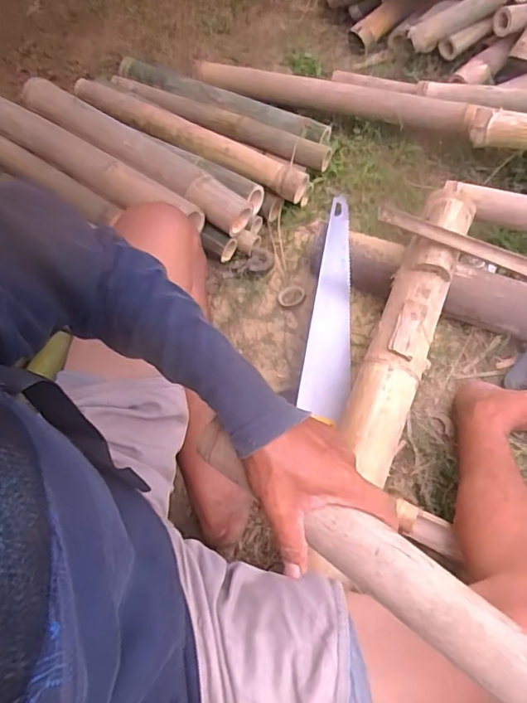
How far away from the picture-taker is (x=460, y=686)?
18.98 inches

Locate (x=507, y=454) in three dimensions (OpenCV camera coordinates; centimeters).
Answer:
(34.3, 14.5, 73.0)

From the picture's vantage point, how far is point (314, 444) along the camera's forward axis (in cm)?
41.5

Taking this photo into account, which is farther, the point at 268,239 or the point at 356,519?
the point at 268,239

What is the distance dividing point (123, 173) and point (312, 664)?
93.6 centimetres

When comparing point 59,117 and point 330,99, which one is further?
point 330,99

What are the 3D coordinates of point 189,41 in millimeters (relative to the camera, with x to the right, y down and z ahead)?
(-230, -963, 1610)

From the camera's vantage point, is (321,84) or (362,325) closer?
(362,325)

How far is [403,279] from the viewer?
877mm

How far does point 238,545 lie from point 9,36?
1.74 metres

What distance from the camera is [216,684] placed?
0.50 m

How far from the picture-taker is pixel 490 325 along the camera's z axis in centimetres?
95.5

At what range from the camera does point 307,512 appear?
41.9 cm

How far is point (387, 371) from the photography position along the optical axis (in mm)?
768

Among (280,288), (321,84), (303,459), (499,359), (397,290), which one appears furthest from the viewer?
(321,84)

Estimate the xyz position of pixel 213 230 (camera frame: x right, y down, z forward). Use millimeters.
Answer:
(-103, -250, 1067)

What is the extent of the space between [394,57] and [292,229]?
2.218 ft

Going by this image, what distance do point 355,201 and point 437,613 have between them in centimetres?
98.0

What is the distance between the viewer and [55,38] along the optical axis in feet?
5.29

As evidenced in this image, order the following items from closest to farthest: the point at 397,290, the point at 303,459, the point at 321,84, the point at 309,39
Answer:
1. the point at 303,459
2. the point at 397,290
3. the point at 321,84
4. the point at 309,39

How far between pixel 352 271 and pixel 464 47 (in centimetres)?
81.0

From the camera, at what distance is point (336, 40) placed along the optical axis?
1527mm

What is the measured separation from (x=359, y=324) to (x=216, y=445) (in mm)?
628
